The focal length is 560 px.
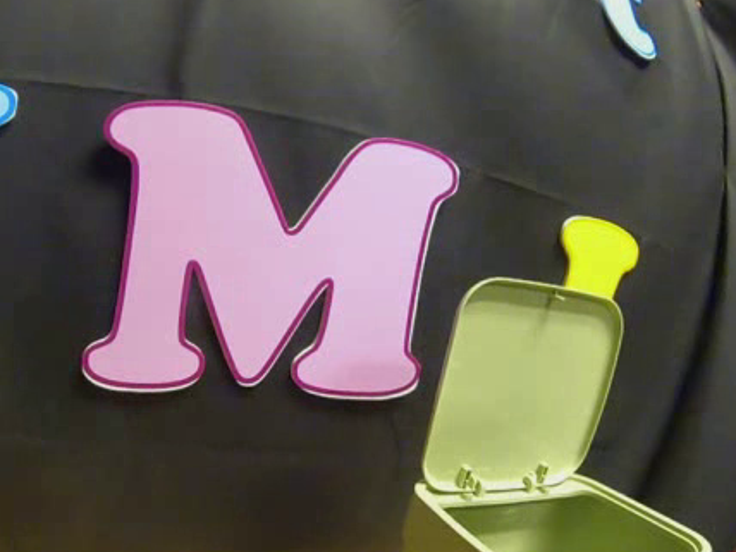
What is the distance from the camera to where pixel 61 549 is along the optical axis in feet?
1.525

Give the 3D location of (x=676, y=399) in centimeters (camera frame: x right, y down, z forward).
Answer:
(57.8, 20.6, 87.0)

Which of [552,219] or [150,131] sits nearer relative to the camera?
[150,131]

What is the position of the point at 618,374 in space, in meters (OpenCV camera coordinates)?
(0.392, 0.143, 0.775)

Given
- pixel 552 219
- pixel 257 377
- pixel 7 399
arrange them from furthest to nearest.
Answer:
pixel 552 219
pixel 257 377
pixel 7 399

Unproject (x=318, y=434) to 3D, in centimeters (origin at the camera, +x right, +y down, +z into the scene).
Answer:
(-4.9, 19.1, 56.5)

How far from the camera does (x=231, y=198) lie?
48.4 centimetres

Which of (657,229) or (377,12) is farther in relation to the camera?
(657,229)

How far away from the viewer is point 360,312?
562 millimetres

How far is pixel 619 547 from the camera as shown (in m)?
0.411

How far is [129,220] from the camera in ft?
1.450

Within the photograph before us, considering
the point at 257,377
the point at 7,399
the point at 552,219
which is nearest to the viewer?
the point at 7,399

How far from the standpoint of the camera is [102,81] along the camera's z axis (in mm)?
424

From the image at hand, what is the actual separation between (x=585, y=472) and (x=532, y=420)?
0.428m

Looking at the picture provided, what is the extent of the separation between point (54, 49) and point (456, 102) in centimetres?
41.6

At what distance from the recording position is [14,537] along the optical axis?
1.440ft

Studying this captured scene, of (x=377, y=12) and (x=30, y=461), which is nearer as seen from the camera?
(x=30, y=461)

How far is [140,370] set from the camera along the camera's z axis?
465 mm

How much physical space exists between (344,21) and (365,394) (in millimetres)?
453

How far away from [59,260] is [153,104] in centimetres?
18.0

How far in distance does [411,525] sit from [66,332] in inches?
13.93

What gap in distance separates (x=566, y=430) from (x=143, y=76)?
52.8 centimetres

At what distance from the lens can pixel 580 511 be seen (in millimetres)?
473
